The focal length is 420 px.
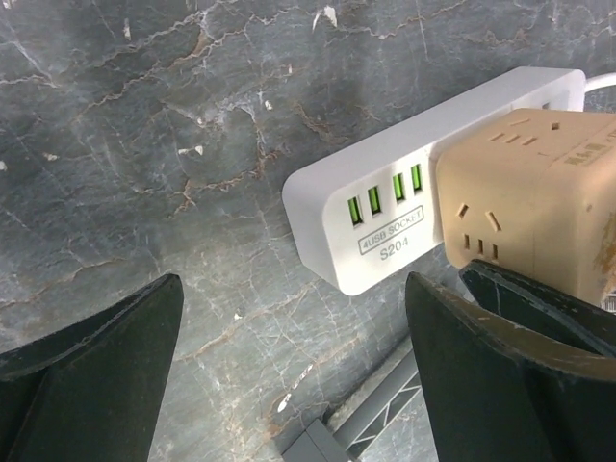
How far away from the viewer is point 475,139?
0.164 metres

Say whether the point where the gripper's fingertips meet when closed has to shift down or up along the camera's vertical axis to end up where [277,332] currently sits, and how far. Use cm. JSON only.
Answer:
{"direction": "down", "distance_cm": 2.9}

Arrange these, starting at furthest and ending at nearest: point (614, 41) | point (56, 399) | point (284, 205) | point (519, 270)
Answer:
1. point (614, 41)
2. point (284, 205)
3. point (519, 270)
4. point (56, 399)

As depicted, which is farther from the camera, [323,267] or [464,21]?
[464,21]

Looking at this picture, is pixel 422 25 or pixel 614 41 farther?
pixel 614 41

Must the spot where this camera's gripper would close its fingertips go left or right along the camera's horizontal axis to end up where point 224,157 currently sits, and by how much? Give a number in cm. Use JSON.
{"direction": "left", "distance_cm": 2.6}

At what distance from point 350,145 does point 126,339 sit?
122 mm

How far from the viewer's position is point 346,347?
0.740ft

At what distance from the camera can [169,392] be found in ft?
0.581

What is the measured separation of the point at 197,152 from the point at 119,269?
51 mm

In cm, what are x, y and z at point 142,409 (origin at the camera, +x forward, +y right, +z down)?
(11.0, -4.5, 4.8)

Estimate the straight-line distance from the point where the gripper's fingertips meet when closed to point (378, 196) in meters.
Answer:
0.048

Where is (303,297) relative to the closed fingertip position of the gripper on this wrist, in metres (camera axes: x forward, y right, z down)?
(0.050, 0.004, 0.013)

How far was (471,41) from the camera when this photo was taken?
0.200 metres

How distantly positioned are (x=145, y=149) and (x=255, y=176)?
4.3cm

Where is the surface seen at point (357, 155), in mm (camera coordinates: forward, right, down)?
(173, 20, -31)

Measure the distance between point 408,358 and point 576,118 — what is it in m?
0.147

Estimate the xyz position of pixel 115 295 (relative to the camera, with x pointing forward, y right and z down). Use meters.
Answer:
(0.151, -0.071, 0.024)

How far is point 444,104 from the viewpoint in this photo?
0.656ft

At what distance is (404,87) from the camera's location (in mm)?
189

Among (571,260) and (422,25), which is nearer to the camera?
(571,260)

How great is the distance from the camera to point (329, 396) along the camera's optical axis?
0.231 meters

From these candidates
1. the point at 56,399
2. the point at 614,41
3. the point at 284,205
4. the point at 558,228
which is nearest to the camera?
the point at 56,399

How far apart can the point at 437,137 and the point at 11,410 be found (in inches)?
6.27

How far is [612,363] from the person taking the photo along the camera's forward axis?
76mm

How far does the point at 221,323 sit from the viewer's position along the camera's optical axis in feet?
0.589

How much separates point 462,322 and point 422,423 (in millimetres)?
226
